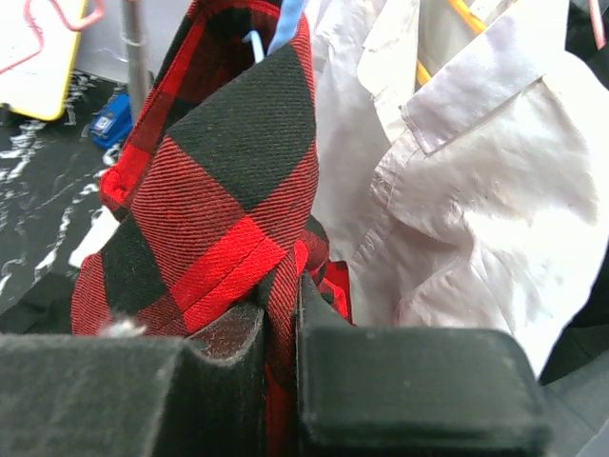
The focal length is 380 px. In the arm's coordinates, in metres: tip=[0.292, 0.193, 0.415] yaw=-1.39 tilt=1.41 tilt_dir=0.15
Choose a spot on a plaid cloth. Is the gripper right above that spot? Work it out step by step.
Plaid cloth: at (228, 162)
Going straight down, the gripper lands at: (284, 274)
Gap right in the picture ≈ -0.023 m
Gap up in the picture ≈ 0.001 m
Picture right, in the arm's axes = (cos(yaw), sin(yaw)) = (cos(-1.39), sin(-1.39)) = (0.180, -0.984)
Picture up, in the arm's axes = (-sin(yaw), cos(yaw)) = (0.984, 0.180)
Move = gap right · picture right + gap up · picture up = -0.023 · (0.180, -0.984) + 0.001 · (0.984, 0.180) = (-0.003, 0.023) m
Target = tip + move = (0.292, 0.193) + (-0.003, 0.023) = (0.289, 0.216) m
Length of the move = √((-0.003)² + 0.023²) = 0.023 m
Lined up (within 0.02 m)? 0.023 ≥ 0.02, so no
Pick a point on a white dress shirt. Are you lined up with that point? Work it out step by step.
White dress shirt: at (476, 190)
Going straight down, the gripper lands at: (284, 274)
Gap right in the picture ≈ 0.150 m
Gap up in the picture ≈ 0.102 m
Picture right, in the arm's axes = (cos(yaw), sin(yaw)) = (cos(-1.39), sin(-1.39)) = (0.180, -0.984)
Picture up, in the arm's axes = (-sin(yaw), cos(yaw)) = (0.984, 0.180)
Move = gap right · picture right + gap up · picture up = 0.150 · (0.180, -0.984) + 0.102 · (0.984, 0.180) = (0.127, -0.129) m
Target = tip + move = (0.292, 0.193) + (0.127, -0.129) = (0.419, 0.064) m
Length of the move = √(0.127² + (-0.129)²) = 0.181 m
Lined up (within 0.02 m)? 0.181 ≥ 0.02, so no
